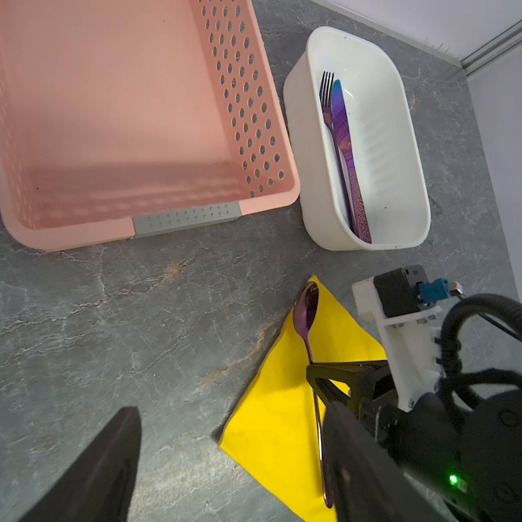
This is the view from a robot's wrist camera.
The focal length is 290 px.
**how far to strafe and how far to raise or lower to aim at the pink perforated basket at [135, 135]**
Left by 8.3 centimeters, up by 5.9 centimeters.

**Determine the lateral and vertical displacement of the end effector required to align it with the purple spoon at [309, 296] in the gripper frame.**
Right by 9.6 centimeters, down by 9.6 centimeters.

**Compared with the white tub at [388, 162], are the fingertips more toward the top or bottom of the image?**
Bottom.

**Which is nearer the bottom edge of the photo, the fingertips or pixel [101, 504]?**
Pixel [101, 504].

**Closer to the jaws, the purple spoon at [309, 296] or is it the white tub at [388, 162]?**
The purple spoon.

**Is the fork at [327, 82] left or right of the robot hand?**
Right.

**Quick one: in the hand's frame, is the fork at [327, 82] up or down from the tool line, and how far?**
Up by 10.7 centimeters.

